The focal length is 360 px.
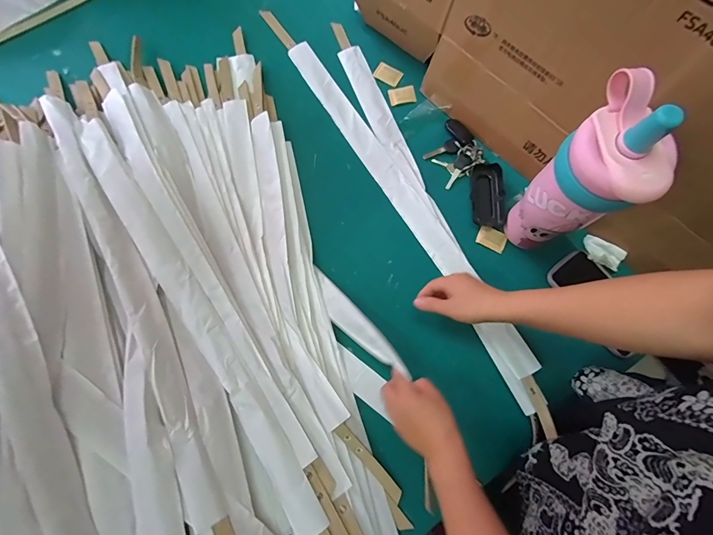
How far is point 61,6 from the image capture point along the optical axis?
2.669 feet

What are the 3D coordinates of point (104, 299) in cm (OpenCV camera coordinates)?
(-33.2, 4.2, 48.0)

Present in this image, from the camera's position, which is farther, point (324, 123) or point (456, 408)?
point (324, 123)

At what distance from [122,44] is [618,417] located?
39.31 inches

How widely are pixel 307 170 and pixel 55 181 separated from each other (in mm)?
367

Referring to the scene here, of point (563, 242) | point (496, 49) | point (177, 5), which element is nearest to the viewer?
point (496, 49)

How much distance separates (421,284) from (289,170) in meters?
0.305

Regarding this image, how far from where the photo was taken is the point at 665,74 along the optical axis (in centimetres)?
43.1

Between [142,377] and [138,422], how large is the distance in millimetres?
51

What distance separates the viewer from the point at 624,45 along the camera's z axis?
439 mm

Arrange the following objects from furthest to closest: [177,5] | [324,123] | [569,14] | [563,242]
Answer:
[177,5]
[324,123]
[563,242]
[569,14]

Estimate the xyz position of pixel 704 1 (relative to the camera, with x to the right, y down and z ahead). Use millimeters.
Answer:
(356, -272, 372)

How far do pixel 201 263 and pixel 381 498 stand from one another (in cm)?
43.9

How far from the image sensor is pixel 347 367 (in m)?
0.581

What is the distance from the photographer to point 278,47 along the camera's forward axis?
0.732 meters

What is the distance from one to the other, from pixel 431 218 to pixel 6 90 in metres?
0.875

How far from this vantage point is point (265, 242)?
1.995 ft

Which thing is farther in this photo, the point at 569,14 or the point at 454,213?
the point at 454,213

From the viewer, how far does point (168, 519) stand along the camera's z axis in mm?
401

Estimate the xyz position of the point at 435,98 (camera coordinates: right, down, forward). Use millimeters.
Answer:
(147, -313, 675)

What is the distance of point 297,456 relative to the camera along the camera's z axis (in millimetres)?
502

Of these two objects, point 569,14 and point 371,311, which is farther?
point 371,311

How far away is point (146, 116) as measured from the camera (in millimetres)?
629
